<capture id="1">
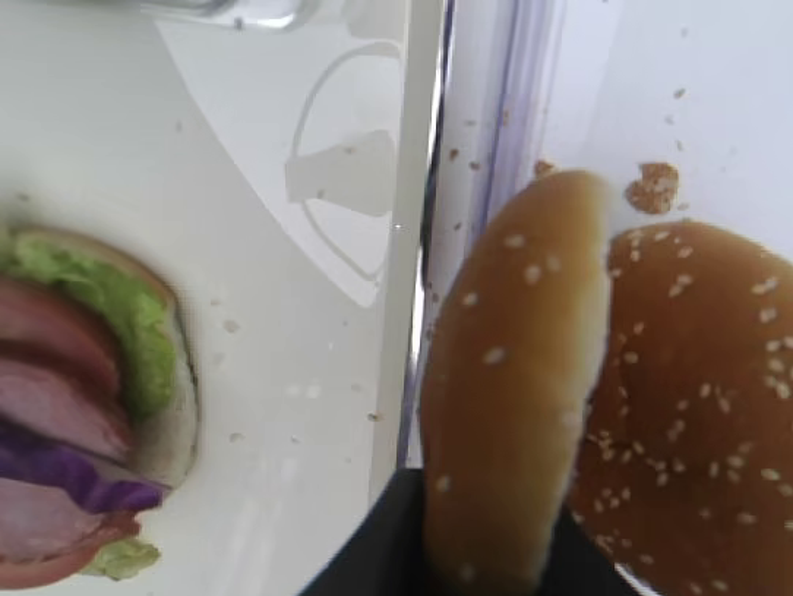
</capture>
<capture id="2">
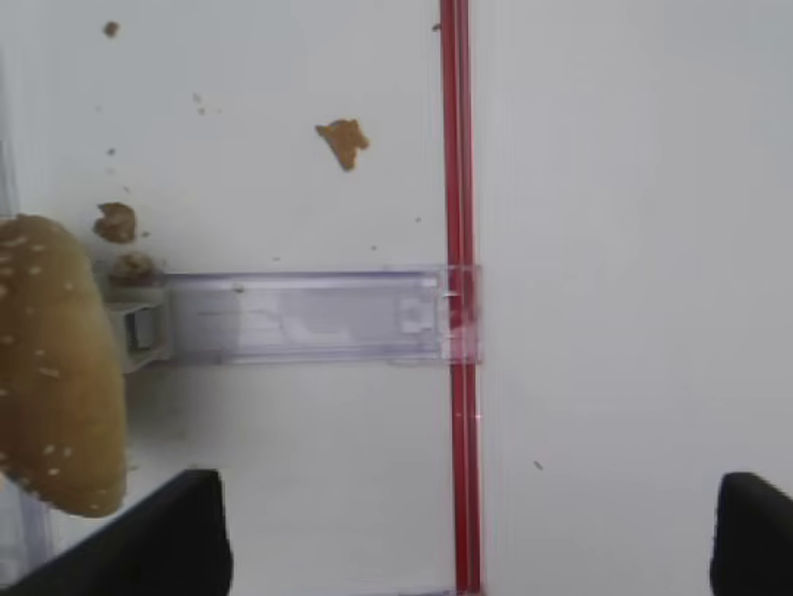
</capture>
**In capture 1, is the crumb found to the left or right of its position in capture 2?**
right

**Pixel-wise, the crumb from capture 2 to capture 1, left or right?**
right

